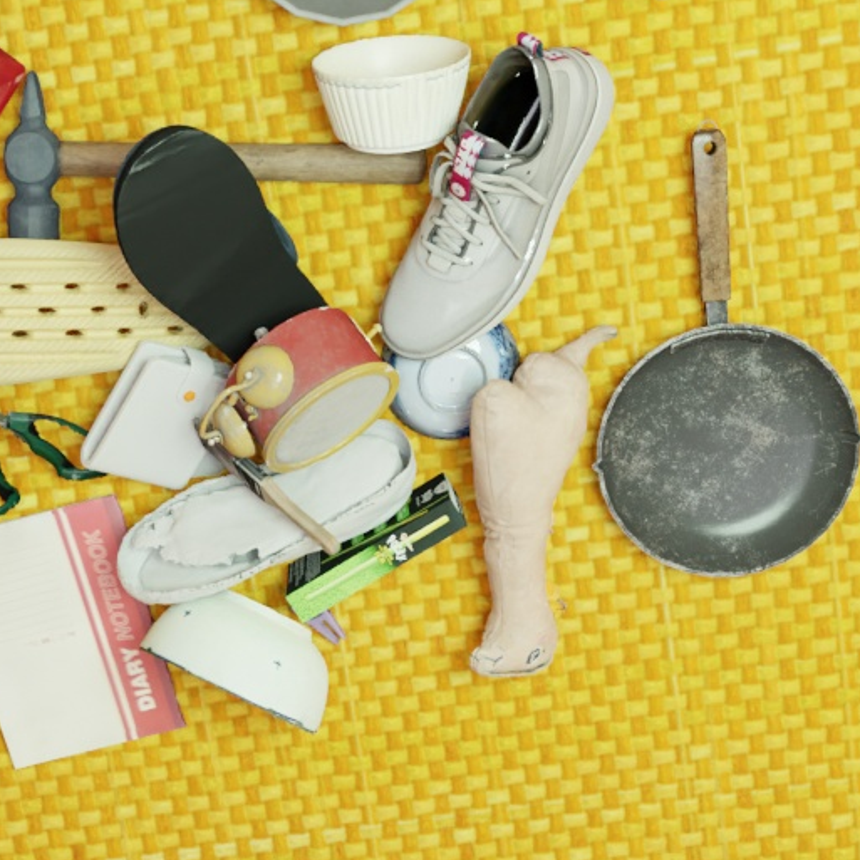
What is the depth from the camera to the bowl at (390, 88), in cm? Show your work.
Edges: (311, 67), (470, 67)
Actual size across the line of sight ≈ 11.6 cm
Apparent size = 470 - 311 = 159 px
Focal length ≈ 1540 px
Depth = focal length × actual size / apparent size = 1540 × 11.6 / 159 = 112.4 cm
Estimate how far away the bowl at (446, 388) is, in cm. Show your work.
Edges: (391, 405), (514, 372)
Actual size across the line of sight ≈ 9.8 cm
Apparent size = √((514 - 391)² + (405 - 372)²) = 127 px
Depth = focal length × actual size / apparent size = 1540 × 9.8 / 127 = 118.8 cm
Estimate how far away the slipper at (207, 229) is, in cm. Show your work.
Edges: (137, 144), (255, 340)
Actual size across the line of sight ≈ 16.8 cm
Apparent size = √((255 - 137)² + (340 - 144)²) = 229 px
Depth = focal length × actual size / apparent size = 1540 × 16.8 / 229 = 113.0 cm
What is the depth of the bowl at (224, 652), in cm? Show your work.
Edges: (153, 622), (325, 708)
Actual size across the line of sight ≈ 15.0 cm
Apparent size = √((325 - 153)² + (708 - 622)²) = 192 px
Depth = focal length × actual size / apparent size = 1540 × 15.0 / 192 = 120.3 cm
